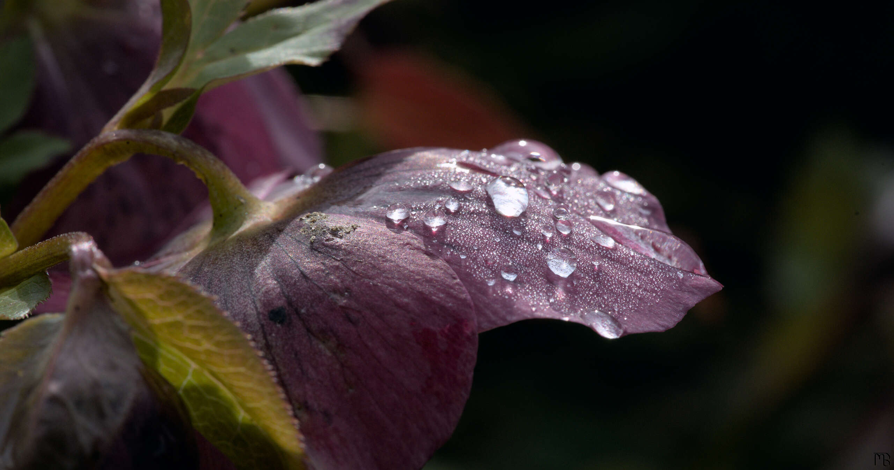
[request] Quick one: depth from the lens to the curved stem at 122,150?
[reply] Maybe 10cm.
